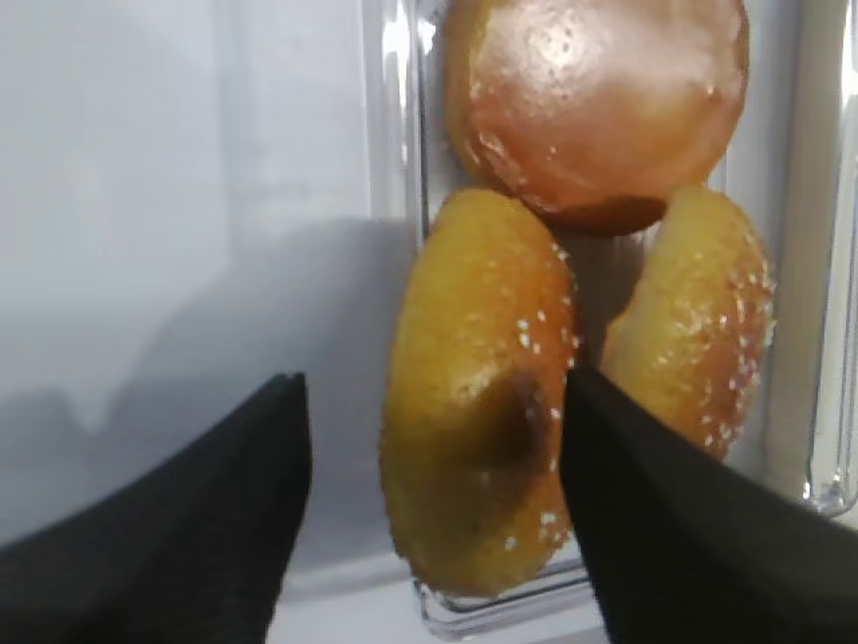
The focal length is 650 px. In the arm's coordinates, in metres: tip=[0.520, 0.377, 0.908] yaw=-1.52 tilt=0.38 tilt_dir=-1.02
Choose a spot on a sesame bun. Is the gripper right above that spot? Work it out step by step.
Sesame bun: at (476, 389)
Going straight down, the gripper lands at: (436, 442)
Offset right in the image ≈ 0.007 m
Offset up in the image ≈ 0.010 m
Image right, in the arm's axes = (cos(yaw), sin(yaw)) = (cos(-1.52), sin(-1.52)) = (0.051, -0.999)
Image up, in the arm's axes = (-sin(yaw), cos(yaw)) = (0.999, 0.051)
Move = offset right × image right + offset up × image up = 0.007 × (0.051, -0.999) + 0.010 × (0.999, 0.051) = (0.010, -0.006) m
Goal = tip + move = (0.520, 0.377) + (0.010, -0.006) = (0.530, 0.371) m
Length of the move = √(0.010² + (-0.006)²) = 0.012 m
Lined up (within 0.02 m)? 0.012 < 0.02, so yes
